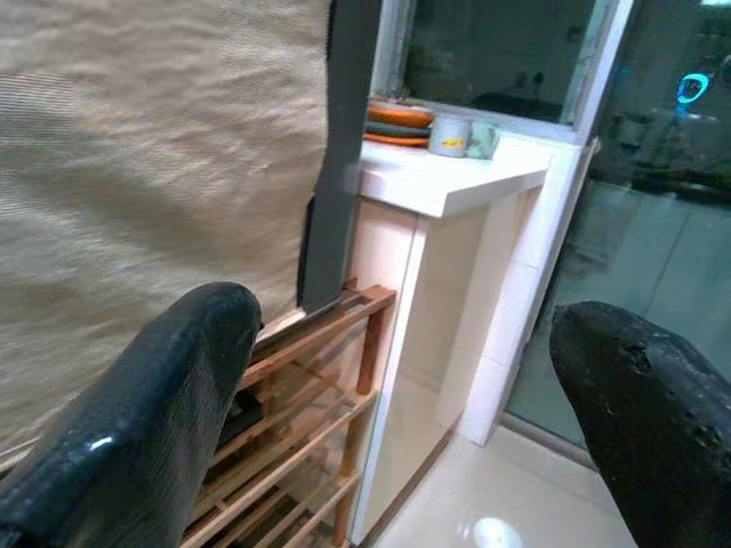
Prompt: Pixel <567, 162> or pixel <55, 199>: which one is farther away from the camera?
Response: pixel <567, 162>

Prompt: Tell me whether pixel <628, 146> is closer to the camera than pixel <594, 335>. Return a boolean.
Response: false

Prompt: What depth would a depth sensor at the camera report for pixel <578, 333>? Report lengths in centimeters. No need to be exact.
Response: 9

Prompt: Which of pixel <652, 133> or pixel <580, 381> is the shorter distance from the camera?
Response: pixel <580, 381>

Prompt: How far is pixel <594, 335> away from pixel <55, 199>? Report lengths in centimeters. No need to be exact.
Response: 29

